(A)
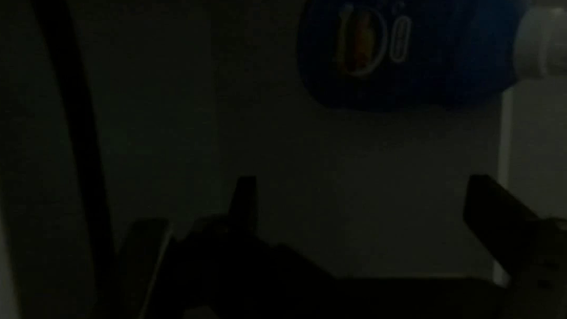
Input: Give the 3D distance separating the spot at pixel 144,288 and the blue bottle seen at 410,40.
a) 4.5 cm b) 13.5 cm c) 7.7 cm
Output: b
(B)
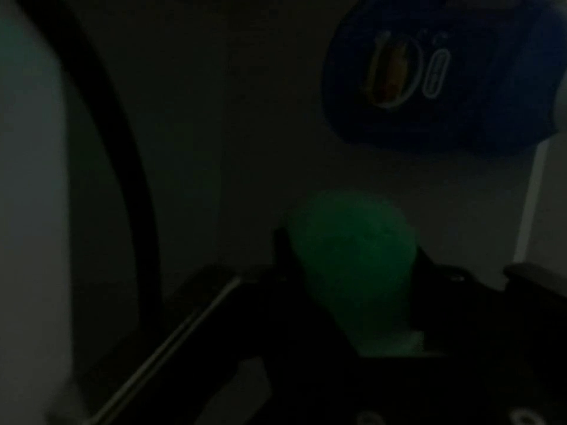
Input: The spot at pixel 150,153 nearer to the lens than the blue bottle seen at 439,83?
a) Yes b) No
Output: b
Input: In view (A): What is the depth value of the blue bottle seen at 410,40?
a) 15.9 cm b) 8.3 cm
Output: a
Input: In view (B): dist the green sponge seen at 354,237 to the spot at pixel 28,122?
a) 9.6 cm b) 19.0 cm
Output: a
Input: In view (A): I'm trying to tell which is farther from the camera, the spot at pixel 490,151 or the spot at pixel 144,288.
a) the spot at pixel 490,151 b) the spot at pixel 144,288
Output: a
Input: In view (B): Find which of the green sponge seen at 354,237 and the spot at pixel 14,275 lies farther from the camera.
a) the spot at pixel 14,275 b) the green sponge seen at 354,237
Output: b
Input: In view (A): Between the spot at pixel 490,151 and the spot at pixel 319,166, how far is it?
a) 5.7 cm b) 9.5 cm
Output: b
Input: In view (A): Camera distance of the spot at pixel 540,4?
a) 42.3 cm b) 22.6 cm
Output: b
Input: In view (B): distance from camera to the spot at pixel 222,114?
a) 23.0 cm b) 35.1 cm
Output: b
